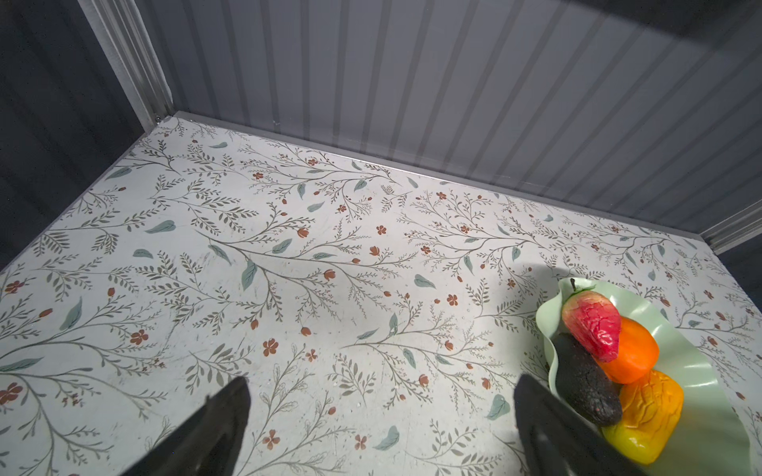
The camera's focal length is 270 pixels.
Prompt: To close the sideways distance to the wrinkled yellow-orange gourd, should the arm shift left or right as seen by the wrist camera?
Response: Right

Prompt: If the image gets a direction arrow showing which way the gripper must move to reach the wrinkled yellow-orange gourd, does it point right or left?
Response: Right

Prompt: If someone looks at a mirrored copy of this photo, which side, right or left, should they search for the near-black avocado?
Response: Left

